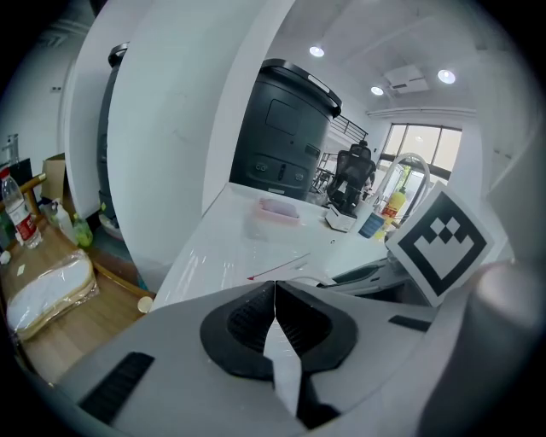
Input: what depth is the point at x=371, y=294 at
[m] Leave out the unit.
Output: 0.091
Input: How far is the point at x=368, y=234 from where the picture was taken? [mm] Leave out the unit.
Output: 406
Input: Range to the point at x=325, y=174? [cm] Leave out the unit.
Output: 381.9
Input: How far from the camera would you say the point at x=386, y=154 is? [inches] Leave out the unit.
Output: 174.3
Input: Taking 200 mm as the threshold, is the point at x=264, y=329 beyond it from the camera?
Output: Nope
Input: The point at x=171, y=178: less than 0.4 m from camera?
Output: Yep
